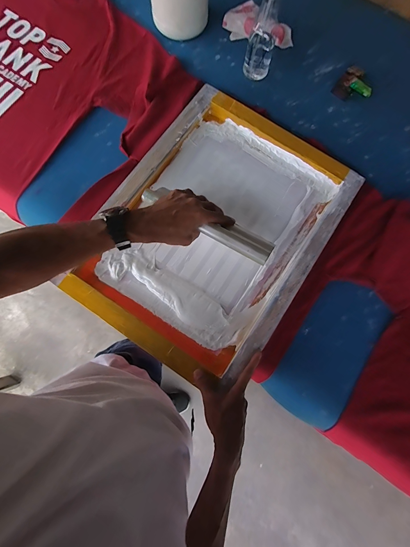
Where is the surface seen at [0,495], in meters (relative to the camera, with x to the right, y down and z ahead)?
(-0.130, 0.142, 0.166)

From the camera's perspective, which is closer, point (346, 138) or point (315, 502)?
point (346, 138)

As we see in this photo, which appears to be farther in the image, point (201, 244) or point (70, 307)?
point (70, 307)

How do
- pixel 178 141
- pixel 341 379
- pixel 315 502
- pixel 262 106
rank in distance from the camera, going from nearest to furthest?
1. pixel 341 379
2. pixel 178 141
3. pixel 262 106
4. pixel 315 502

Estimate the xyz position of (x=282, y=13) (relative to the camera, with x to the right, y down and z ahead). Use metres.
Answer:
(0.221, -0.745, 0.745)

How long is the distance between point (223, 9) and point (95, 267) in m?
0.819

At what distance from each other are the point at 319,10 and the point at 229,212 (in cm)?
69.5

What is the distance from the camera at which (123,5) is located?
757 millimetres

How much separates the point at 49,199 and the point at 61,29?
0.522m

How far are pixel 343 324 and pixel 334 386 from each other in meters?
0.133

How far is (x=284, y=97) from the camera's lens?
70.9 centimetres

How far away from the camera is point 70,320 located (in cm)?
141.7

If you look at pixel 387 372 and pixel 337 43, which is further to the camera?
pixel 337 43

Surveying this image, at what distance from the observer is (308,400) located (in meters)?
0.548

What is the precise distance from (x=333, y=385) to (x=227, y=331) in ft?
0.815

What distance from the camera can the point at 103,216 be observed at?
0.391 meters

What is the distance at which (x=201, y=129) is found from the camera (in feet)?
2.193

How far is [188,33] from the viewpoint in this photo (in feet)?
2.367

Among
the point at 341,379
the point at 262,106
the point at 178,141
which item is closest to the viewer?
the point at 341,379

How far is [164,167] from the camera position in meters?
0.638

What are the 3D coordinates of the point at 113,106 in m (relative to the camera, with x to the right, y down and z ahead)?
(-0.235, -0.431, 0.671)

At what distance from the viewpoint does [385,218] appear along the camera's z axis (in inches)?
24.32

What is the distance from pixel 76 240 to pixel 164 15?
28.17 inches
